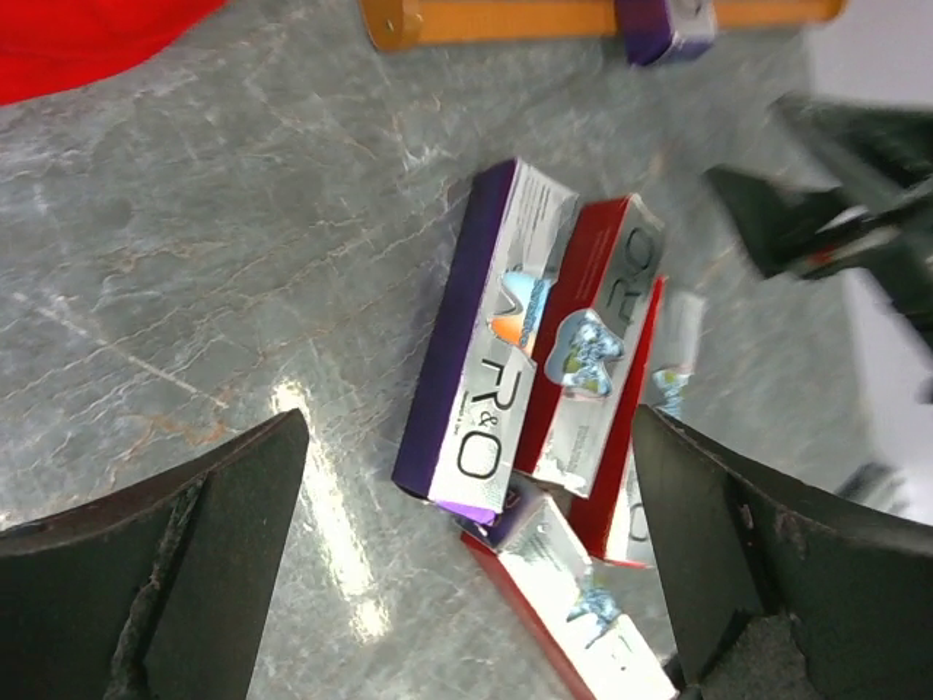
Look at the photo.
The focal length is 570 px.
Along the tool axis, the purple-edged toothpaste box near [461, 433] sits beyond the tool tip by 7.2 cm.
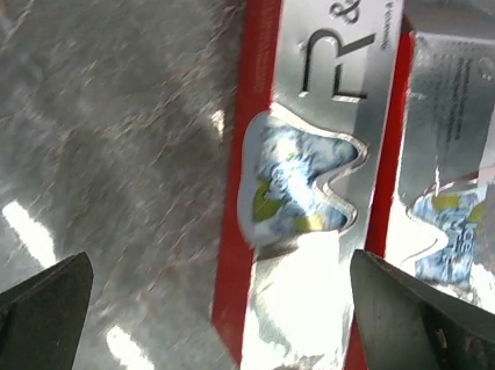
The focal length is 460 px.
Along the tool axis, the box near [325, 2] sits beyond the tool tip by 7.2 cm.
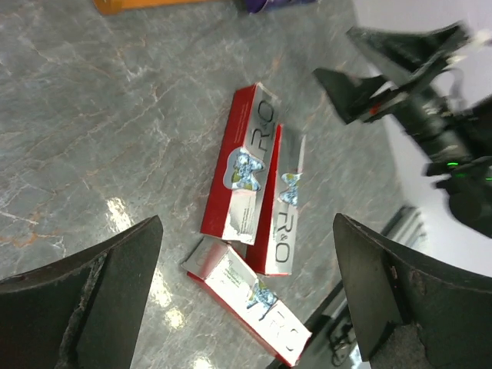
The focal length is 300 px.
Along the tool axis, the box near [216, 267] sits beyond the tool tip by 5.5 cm.
